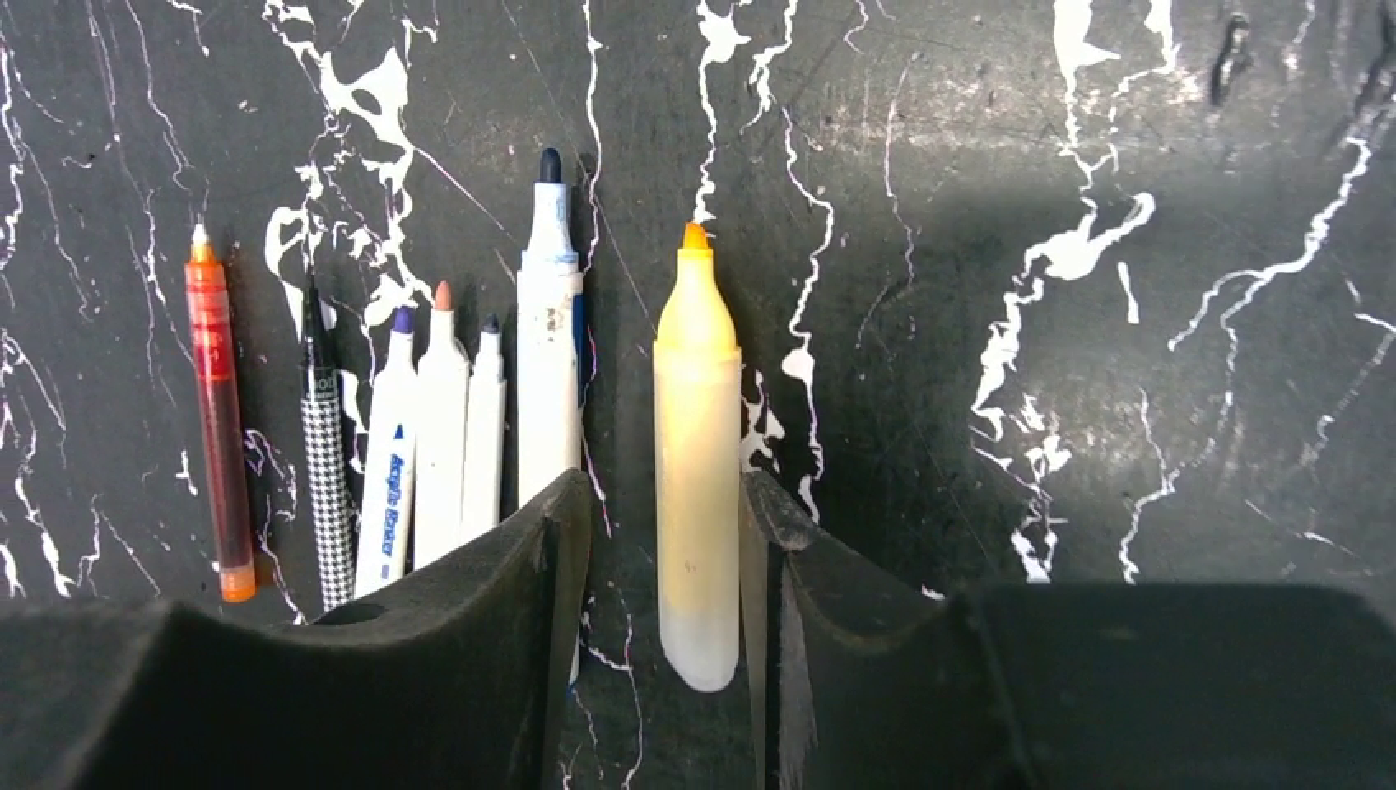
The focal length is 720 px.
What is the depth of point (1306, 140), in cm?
11.6
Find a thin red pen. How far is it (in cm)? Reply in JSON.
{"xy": [206, 283], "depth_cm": 20.4}
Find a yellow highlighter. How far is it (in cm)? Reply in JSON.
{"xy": [695, 344], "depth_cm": 14.3}
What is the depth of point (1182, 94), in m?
0.120
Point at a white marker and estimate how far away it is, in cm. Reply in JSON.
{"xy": [390, 469], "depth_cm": 19.3}
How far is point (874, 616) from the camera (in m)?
0.072
